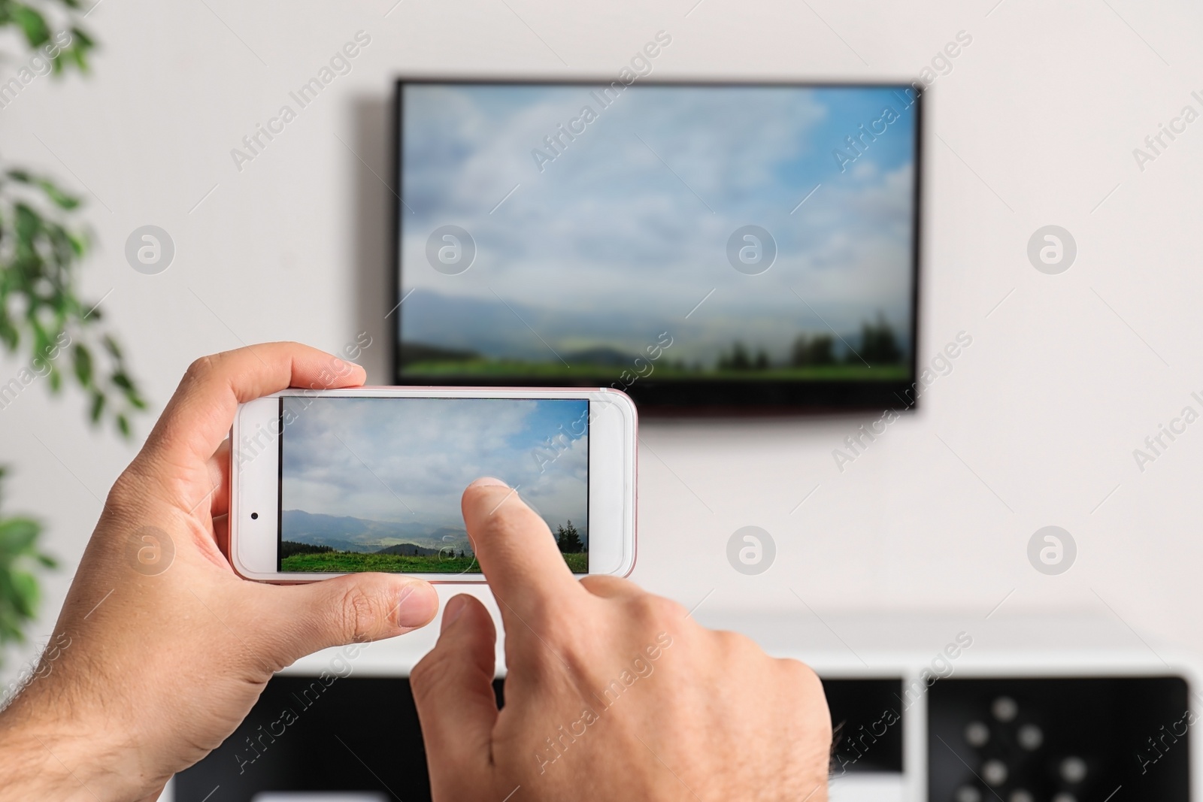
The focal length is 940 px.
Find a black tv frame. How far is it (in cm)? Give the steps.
Pixel: (689, 390)
Opposite edges: (392, 220), (916, 357)
Apparent size = sqrt((916 - 392)**2 + (357 - 220)**2) = 542 px
Actual size ~ 94.8 cm
Depth = focal length * actual size / apparent size = 940 * 94.8 / 542 = 164.4 cm
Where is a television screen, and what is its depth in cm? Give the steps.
Pixel: (661, 240)
Opposite edges: (397, 228), (917, 250)
Apparent size = sqrt((917 - 397)**2 + (250 - 228)**2) = 520 px
Actual size ~ 90.2 cm
Depth = focal length * actual size / apparent size = 940 * 90.2 / 520 = 163.1 cm
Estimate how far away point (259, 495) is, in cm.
92.2
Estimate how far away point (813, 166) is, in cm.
162.7
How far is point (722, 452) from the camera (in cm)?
173.0
